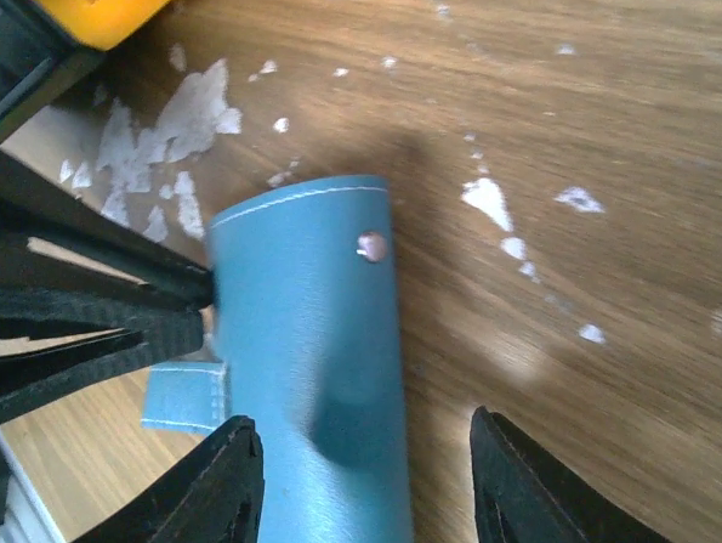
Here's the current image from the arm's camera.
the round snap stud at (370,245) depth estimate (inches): 4.0
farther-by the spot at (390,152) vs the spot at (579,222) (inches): 1.0
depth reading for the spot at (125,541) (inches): 2.1
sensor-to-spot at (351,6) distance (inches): 4.8
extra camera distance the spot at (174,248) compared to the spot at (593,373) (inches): 3.3
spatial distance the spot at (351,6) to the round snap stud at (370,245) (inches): 2.6
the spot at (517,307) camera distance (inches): 4.0
